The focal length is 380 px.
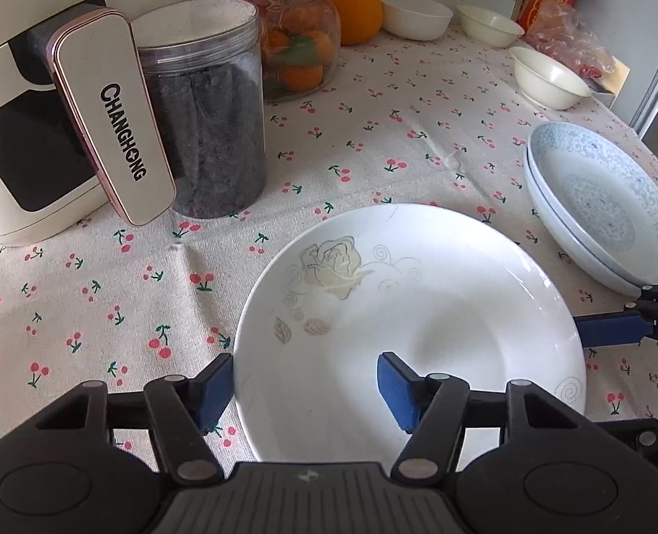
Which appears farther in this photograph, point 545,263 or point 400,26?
point 400,26

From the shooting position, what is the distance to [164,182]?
0.18m

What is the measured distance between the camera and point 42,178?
0.543ft

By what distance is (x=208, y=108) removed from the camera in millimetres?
164

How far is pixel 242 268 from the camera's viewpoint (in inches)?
8.11

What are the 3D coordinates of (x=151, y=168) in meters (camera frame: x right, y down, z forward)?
(-0.087, -0.049, 0.166)

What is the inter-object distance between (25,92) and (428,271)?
0.787ft

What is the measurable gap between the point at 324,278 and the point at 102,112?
0.13 meters

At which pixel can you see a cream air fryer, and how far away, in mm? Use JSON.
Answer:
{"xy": [8, 98], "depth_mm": 119}

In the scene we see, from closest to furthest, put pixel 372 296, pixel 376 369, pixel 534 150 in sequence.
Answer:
pixel 376 369 < pixel 372 296 < pixel 534 150

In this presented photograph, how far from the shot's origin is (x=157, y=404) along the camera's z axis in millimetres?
79

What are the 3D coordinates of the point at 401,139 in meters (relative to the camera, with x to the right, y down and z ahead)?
(0.059, -0.101, 0.282)

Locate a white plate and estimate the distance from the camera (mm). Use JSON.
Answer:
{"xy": [410, 313], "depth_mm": 199}

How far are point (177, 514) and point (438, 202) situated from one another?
0.24 meters

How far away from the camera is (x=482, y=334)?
0.641ft

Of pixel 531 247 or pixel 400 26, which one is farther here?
pixel 400 26

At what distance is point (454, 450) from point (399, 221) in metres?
0.15

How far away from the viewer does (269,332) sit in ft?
0.56

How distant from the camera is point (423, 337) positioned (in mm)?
192
